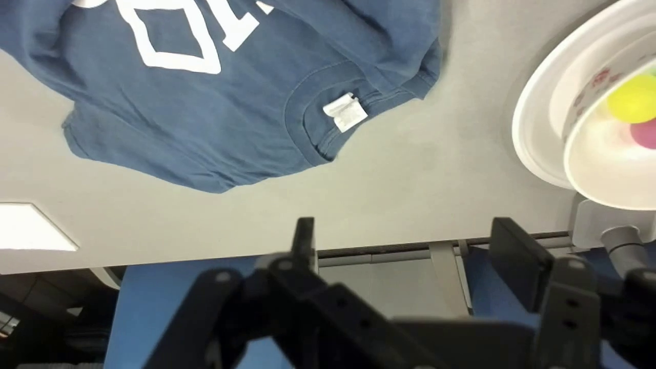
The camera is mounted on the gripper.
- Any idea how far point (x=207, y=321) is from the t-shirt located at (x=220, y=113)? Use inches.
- 13.7 inches
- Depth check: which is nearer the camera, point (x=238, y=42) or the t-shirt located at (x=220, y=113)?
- point (x=238, y=42)
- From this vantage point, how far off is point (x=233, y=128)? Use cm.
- 42.7 centimeters
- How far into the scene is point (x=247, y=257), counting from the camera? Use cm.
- 68.9 centimeters
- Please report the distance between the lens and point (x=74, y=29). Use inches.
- 14.2 inches
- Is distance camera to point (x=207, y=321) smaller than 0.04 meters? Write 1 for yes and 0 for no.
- 0
